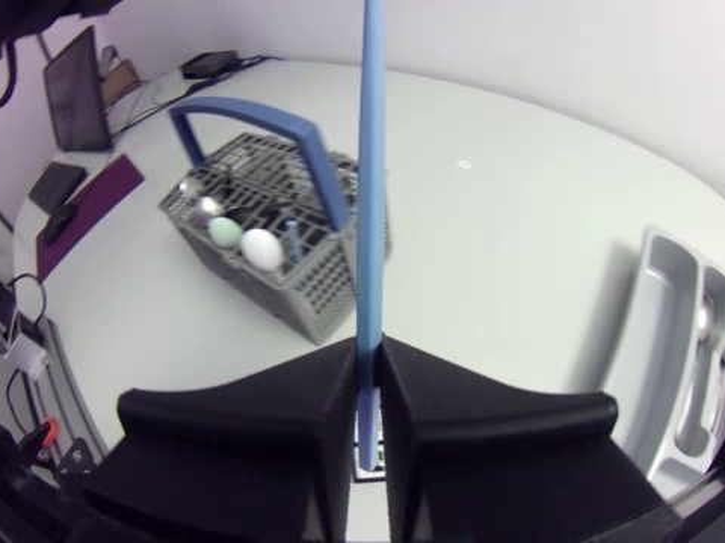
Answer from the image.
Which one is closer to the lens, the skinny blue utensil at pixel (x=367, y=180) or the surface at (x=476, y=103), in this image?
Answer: The skinny blue utensil at pixel (x=367, y=180)
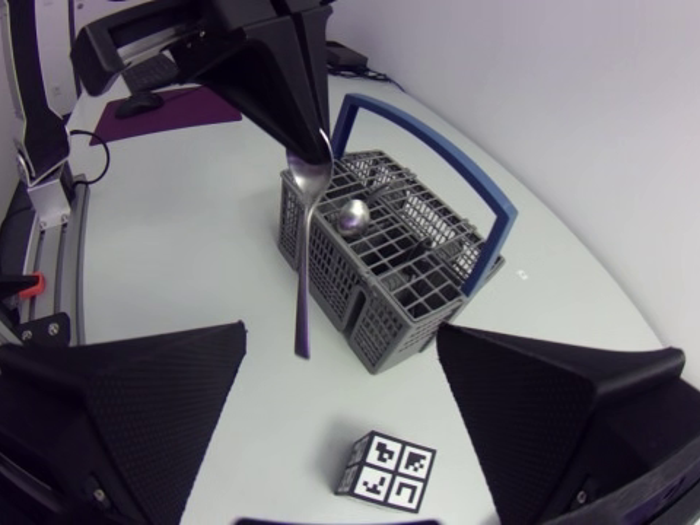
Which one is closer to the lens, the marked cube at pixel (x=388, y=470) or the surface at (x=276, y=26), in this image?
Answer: The surface at (x=276, y=26)
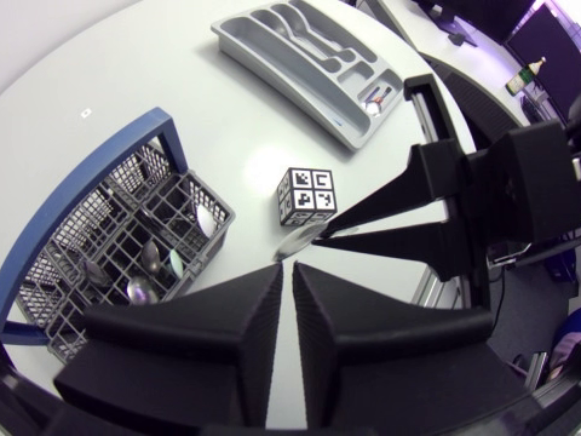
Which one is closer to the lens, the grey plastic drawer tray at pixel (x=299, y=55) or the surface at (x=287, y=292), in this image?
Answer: The surface at (x=287, y=292)
